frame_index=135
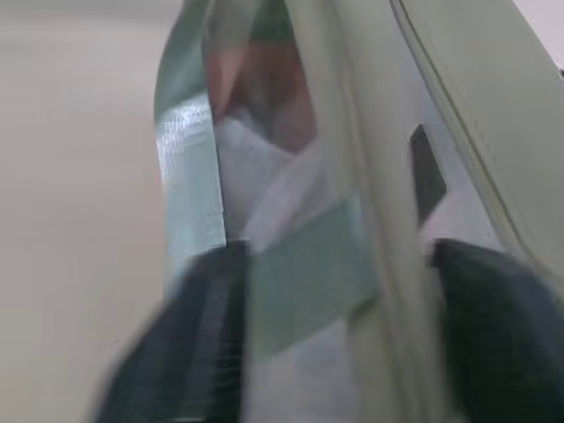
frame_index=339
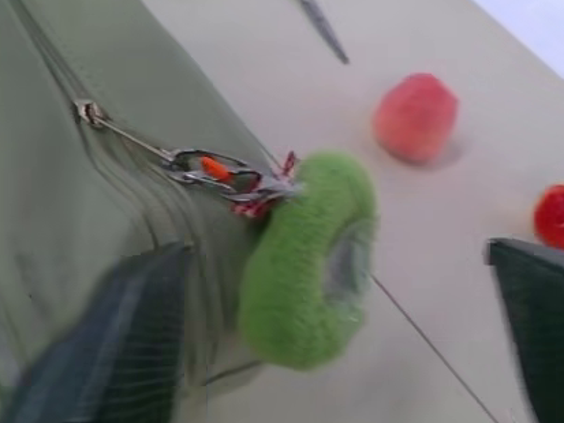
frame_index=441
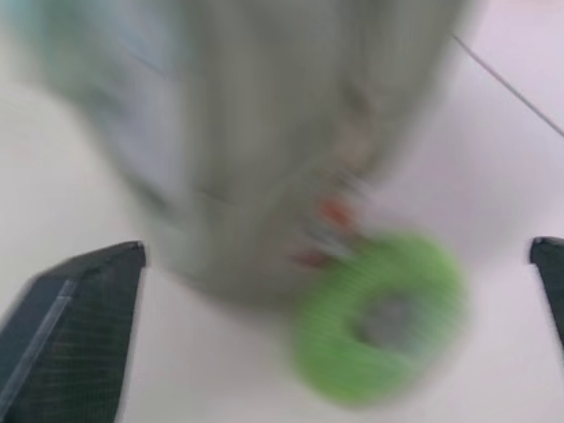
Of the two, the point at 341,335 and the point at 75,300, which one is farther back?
The point at 341,335.
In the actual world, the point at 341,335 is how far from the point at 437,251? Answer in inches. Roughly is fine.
2 inches.
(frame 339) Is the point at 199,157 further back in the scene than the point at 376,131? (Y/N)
N.
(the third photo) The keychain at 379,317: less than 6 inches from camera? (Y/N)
N.
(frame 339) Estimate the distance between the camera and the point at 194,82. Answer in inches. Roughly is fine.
7 inches.
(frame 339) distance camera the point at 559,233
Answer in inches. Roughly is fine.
15 inches.
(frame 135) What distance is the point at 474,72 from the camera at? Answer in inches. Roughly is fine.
5 inches.
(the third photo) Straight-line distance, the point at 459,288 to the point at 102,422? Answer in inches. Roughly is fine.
7 inches.
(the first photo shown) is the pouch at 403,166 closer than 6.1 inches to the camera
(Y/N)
Y.
